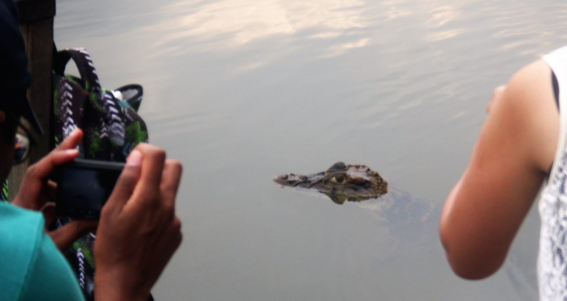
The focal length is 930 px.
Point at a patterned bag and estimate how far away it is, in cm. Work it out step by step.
Position in the image: (97, 128)
Opposite edges: (87, 53), (92, 299)
Apparent size = sqrt((92 - 87)^2 + (299 - 53)^2) = 246 px
True size: about 42.1 cm
Distance = focal length * true size / apparent size = 930 * 42.1 / 246 = 159.2 cm
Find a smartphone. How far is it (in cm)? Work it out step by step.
Position in the image: (84, 187)
Opposite edges: (55, 212), (117, 162)
Apparent size = sqrt((117 - 55)^2 + (212 - 162)^2) = 80 px
True size: about 10.4 cm
Distance = focal length * true size / apparent size = 930 * 10.4 / 80 = 120.9 cm
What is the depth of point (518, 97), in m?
1.10
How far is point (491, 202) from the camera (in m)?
1.18
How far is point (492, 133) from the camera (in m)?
1.15
